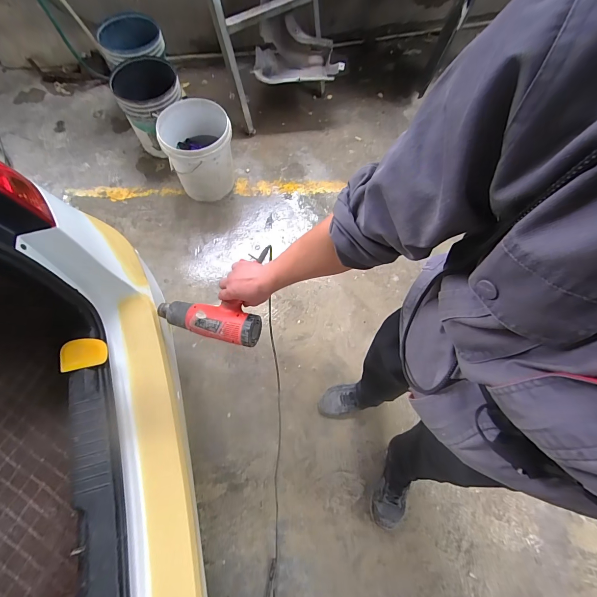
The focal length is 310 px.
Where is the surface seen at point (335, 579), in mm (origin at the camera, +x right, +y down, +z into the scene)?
(119, 959, 1122)

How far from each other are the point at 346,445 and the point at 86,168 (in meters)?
1.921

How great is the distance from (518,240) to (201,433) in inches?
49.71

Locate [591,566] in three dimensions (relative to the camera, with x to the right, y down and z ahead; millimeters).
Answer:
(1032, 943, 1227)

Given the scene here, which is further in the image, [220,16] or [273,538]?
[220,16]

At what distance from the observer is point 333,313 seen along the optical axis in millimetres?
1453

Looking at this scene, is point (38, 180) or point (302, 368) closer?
point (302, 368)

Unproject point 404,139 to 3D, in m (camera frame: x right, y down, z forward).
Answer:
(0.092, -0.141, 0.269)

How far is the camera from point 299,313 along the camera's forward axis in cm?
143.9

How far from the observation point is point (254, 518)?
1148mm

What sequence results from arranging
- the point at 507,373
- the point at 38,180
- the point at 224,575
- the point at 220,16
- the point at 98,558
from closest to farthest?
1. the point at 507,373
2. the point at 98,558
3. the point at 224,575
4. the point at 220,16
5. the point at 38,180

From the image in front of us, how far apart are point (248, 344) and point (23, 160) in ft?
6.267

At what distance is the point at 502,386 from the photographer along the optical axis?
0.278 m

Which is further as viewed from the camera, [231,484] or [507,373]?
[231,484]

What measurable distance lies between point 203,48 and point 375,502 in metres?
2.671

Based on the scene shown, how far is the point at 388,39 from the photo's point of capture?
214.7 cm

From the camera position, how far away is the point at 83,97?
177.8 cm

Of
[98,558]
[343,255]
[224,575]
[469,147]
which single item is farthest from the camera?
[224,575]

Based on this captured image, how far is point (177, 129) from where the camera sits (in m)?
1.414

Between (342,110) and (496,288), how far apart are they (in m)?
2.046

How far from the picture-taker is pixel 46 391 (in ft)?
2.329

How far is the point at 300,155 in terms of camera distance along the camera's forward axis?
5.696 ft

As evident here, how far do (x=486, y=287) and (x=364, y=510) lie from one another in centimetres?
123.7
